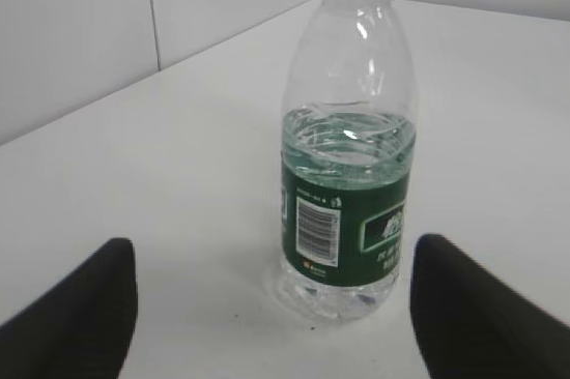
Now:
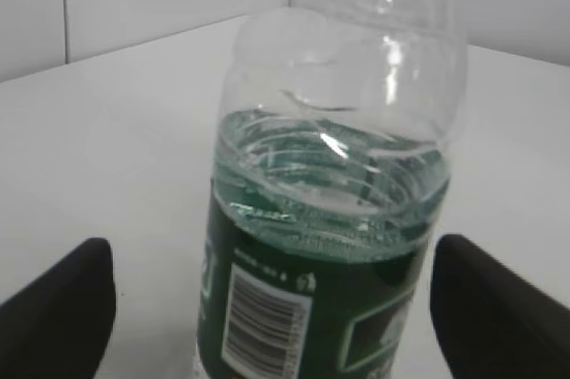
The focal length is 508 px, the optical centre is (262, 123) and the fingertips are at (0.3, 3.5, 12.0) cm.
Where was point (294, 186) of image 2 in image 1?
[327, 153]
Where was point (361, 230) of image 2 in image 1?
[366, 173]
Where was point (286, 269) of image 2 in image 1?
[325, 196]
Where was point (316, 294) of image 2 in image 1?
[342, 208]
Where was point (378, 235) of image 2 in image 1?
[376, 174]
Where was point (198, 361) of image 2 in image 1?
[284, 260]
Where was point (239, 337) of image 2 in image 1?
[305, 236]
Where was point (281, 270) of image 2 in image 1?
[322, 197]
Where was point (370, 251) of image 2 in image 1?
[372, 183]
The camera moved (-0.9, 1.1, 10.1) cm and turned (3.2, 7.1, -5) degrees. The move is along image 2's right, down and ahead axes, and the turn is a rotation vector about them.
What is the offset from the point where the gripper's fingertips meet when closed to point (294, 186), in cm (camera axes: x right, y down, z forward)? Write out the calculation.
Match in image 1: (327, 153)
Lens distortion: small
Corrected for the turn = (327, 153) rotated by (-3.2, -7.1, 5) degrees = (260, 184)
Parallax in x = 260 - 294 = -34 px
Pixels from centre = 260 - 262 = -2 px
Depth = (focal length × move right - pixels from centre × move ahead) / parallax = (508 × (-0.9) - (-2) × 10.1) / (-34) = (-457.2 - (-20.2)) / (-34) = -437 / (-34) = 12.9 cm
Right of the camera = (x - centre x) × depth / focal length = (294 - 262) × 12.9 / 508 = 0.8 cm
Down from the camera = (y - centre y) × depth / focal length = (186 - 123) × 12.9 / 508 = 1.6 cm
Offset = (right, down, depth) - fingertips = (0.8, 1.6, 12.9) - (0.3, 3.5, 12.0) = (0.5, -1.9, 0.9) cm
Between the fingers? no
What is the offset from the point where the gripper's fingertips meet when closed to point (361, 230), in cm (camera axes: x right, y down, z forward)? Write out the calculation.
Match in image 1: (366, 173)
Lens distortion: small
Corrected for the turn = (366, 173) rotated by (-3.2, -7.1, 5) degrees = (296, 207)
Parallax in x = 296 - 361 = -65 px
Pixels from centre = 296 - 262 = 34 px
Depth = (focal length × move right - pixels from centre × move ahead) / parallax = (508 × (-0.9) - 34 × 10.1) / (-65) = (-457.2 - 343.4) / (-65) = -800.6 / (-65) = 12.3 cm
Right of the camera = (x - centre x) × depth / focal length = (361 - 262) × 12.3 / 508 = 2.4 cm
Down from the camera = (y - centre y) × depth / focal length = (230 - 123) × 12.3 / 508 = 2.6 cm
Offset = (right, down, depth) - fingertips = (2.4, 2.6, 12.3) - (0.3, 3.5, 12.0) = (2.1, -0.9, 0.3) cm
Between the fingers? maybe
